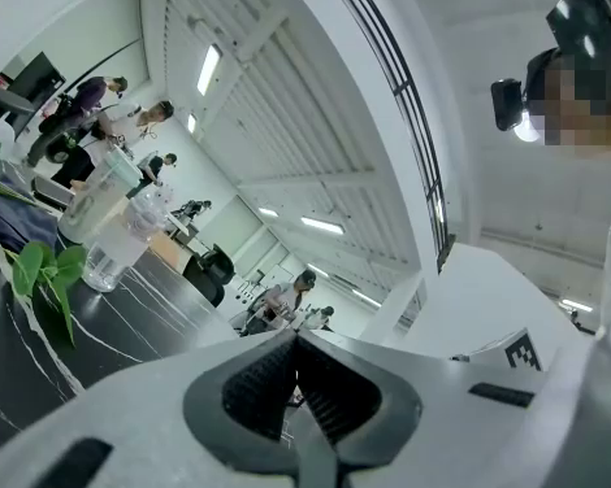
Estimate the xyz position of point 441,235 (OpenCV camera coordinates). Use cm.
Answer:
(252.2, -13.7, 326.2)

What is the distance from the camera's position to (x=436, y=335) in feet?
8.737

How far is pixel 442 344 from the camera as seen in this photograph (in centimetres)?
252.5

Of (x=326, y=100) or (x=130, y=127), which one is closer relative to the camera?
(x=130, y=127)

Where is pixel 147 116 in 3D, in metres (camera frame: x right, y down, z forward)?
(-1.333, -1.083, 1.180)

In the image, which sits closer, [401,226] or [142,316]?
[142,316]

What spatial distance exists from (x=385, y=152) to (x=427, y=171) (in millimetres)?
1315

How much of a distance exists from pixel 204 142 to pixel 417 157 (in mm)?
4818

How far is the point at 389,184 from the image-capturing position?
6.263 ft

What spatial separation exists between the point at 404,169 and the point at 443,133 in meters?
2.295

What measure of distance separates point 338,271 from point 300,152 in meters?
3.144

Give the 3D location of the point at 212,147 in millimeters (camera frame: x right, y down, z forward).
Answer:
(-2406, -2520, 4445)

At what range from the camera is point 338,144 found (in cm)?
221.7

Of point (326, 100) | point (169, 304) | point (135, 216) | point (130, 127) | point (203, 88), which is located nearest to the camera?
point (135, 216)

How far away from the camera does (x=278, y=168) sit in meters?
3.641

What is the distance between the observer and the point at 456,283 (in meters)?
2.974

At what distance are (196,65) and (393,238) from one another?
4.350 metres

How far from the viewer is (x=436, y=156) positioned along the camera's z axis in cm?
249.3

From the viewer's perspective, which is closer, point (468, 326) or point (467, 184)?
point (468, 326)

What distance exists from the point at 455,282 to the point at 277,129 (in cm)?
393.1

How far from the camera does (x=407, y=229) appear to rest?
2253 millimetres

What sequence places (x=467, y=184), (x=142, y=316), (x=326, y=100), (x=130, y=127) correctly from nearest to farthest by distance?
(x=142, y=316), (x=130, y=127), (x=326, y=100), (x=467, y=184)

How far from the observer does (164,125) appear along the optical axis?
12.086 ft
